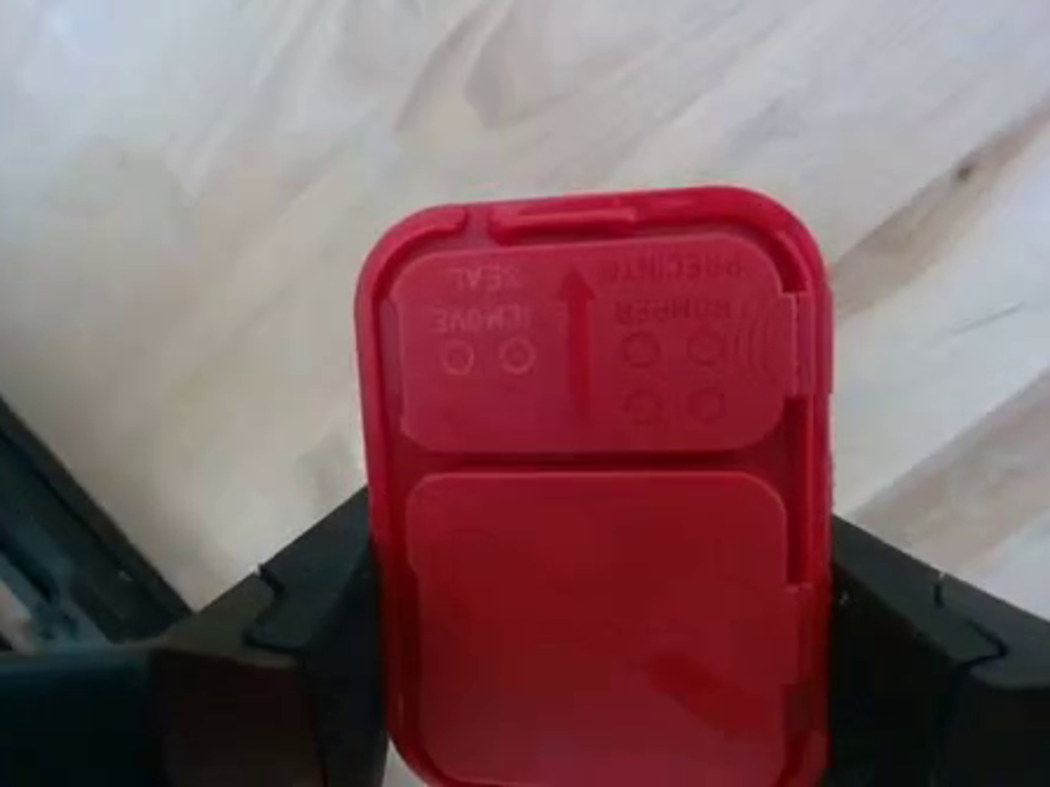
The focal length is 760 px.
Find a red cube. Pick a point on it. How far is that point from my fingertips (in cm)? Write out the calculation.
Where the fingertips would meet: pixel (575, 505), depth ≈ 11.0 cm
Red cube: pixel (591, 483), depth ≈ 7.4 cm
Forward = object depth - fingertip depth = 7.4 - 11.0 = -3.6 cm
Right of the fingertips ≈ -0.2 cm
Down from the fingertips ≈ -0.8 cm
Distance = √(forward² + right² + down²) = √((-3.6)² + (-0.2)² + (-0.8)²) = 3.7 cm
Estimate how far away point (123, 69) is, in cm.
19.2
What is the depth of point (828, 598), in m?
0.08
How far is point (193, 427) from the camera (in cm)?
20.8
